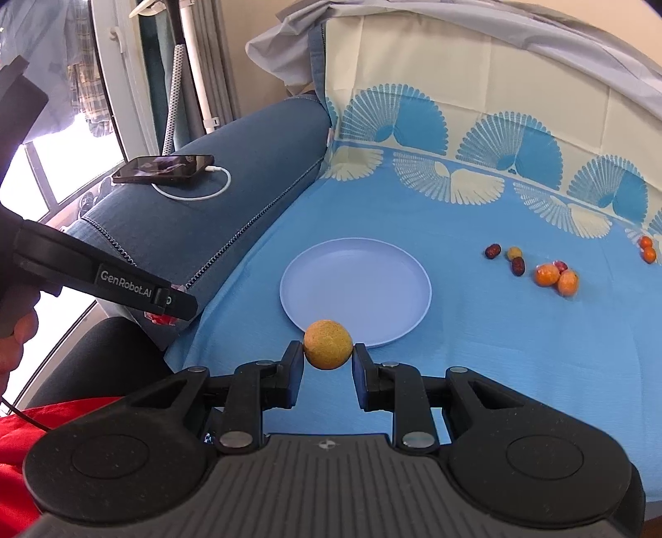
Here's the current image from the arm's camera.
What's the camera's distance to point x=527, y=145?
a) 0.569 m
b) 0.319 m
a) 0.569 m
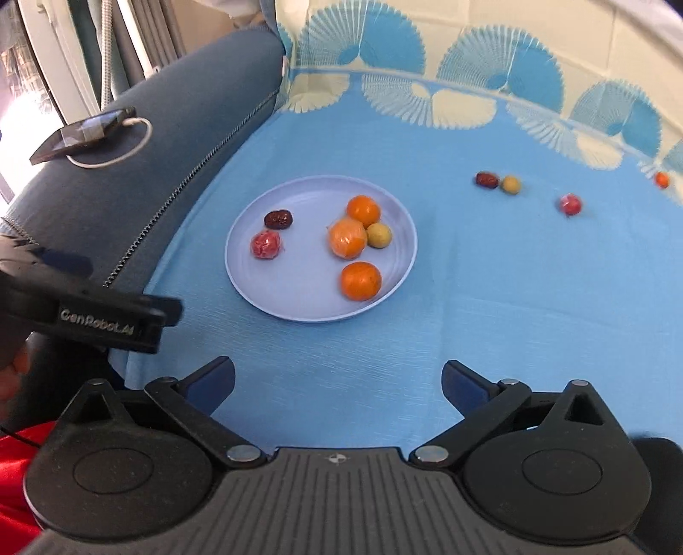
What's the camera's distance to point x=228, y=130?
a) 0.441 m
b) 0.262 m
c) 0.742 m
a) 0.441 m
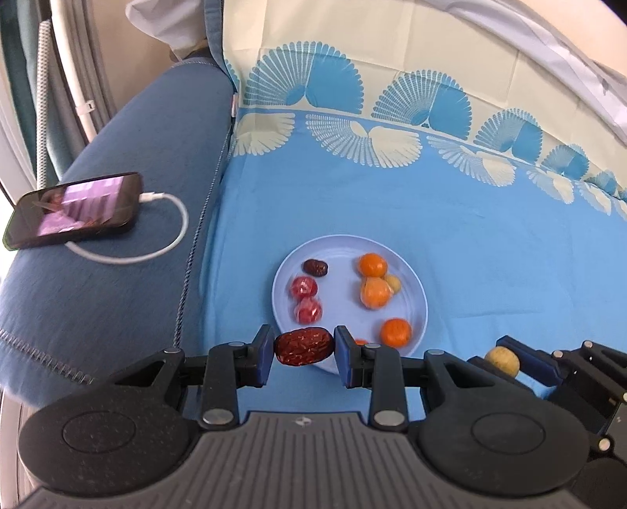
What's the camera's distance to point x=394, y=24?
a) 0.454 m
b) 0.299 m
a) 0.454 m
